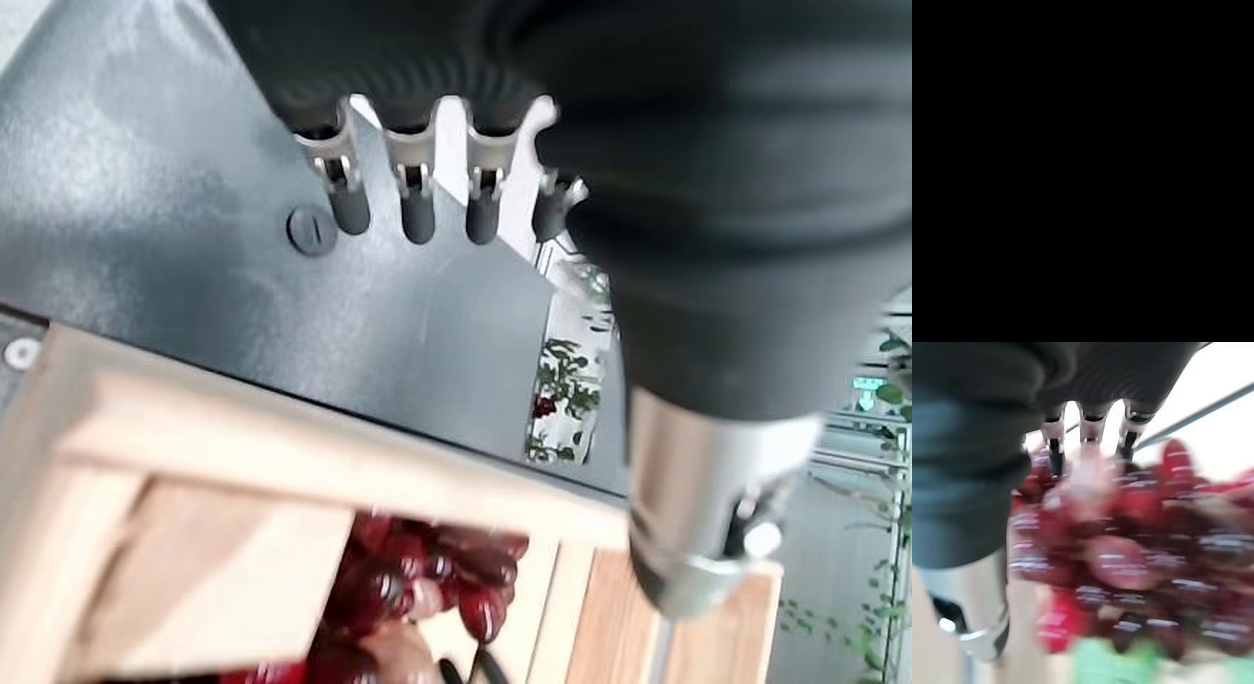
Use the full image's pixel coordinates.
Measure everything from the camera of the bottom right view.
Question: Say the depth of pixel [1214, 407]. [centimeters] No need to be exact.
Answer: 22 centimeters

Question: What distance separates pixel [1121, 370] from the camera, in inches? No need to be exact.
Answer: 3 inches

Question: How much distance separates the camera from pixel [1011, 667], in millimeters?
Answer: 231 millimeters

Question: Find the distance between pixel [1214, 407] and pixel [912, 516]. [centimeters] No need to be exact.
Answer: 25 centimeters

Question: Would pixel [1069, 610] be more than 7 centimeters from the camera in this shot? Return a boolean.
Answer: true

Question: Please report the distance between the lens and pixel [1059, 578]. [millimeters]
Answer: 130 millimeters

